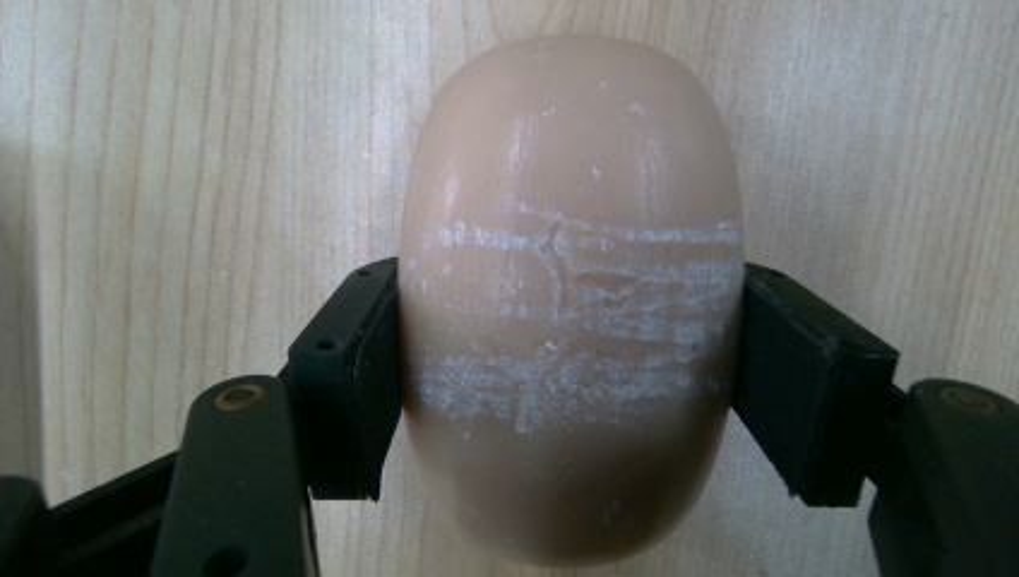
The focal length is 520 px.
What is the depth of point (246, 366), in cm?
10.7
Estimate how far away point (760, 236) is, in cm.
10.2
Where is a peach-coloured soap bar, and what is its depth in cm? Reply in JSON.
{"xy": [570, 246], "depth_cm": 7.3}
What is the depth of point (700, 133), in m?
0.078
